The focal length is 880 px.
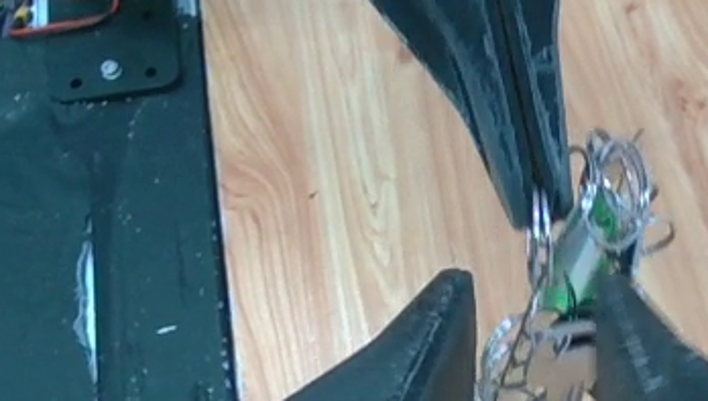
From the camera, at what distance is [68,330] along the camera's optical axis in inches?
18.53

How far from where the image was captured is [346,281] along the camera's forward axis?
0.47 m

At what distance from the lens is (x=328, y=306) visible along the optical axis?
0.47 meters

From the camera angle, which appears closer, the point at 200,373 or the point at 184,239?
the point at 200,373

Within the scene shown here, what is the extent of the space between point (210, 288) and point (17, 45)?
0.19 metres

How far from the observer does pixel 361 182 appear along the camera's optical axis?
491mm

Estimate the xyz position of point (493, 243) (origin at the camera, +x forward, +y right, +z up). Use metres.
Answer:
(0.468, 0.076, -0.023)

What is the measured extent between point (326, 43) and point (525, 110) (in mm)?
380

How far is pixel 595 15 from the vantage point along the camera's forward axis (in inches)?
20.52

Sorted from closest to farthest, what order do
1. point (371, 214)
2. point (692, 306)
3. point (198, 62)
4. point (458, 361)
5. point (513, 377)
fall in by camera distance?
point (458, 361) → point (513, 377) → point (692, 306) → point (371, 214) → point (198, 62)

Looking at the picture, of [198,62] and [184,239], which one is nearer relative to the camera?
[184,239]

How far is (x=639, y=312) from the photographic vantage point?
113 millimetres

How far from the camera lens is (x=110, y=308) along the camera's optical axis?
0.47m

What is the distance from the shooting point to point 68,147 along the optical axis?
514 millimetres

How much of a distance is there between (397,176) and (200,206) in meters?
0.11

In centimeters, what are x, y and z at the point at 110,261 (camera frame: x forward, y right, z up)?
(48.4, -12.1, -3.1)

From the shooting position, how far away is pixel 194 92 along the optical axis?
52.3 centimetres

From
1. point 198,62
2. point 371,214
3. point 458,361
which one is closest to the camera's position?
point 458,361

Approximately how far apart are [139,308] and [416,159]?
0.16 meters

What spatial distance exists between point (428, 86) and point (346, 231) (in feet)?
0.33

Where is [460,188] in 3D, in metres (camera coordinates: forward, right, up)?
(0.484, 0.060, 0.007)

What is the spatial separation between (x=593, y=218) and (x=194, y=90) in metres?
0.38

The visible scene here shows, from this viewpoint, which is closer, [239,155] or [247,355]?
[247,355]
